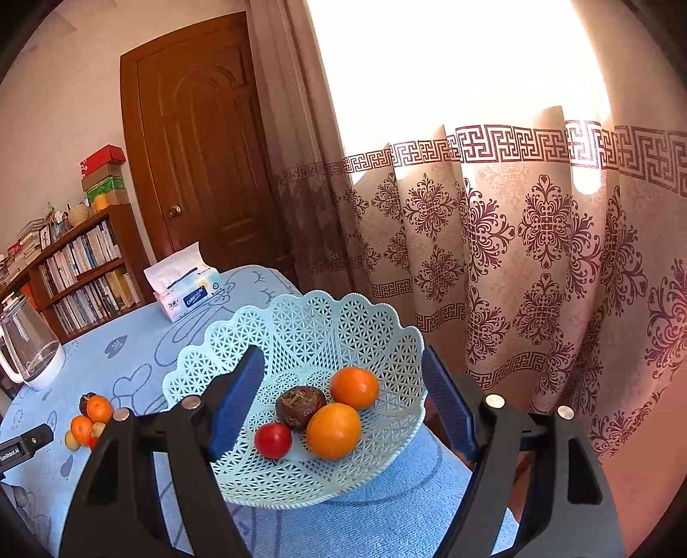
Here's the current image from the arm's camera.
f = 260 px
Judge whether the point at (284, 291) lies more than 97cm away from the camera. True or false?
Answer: False
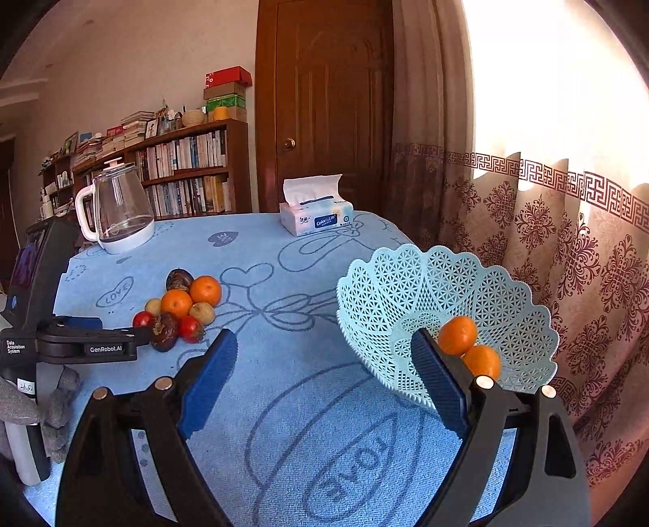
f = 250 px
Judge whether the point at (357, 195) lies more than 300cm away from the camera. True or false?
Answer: False
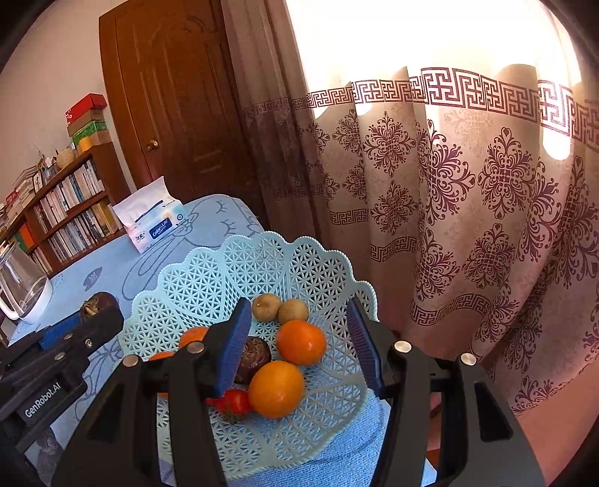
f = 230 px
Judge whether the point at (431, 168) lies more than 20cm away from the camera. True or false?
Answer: True
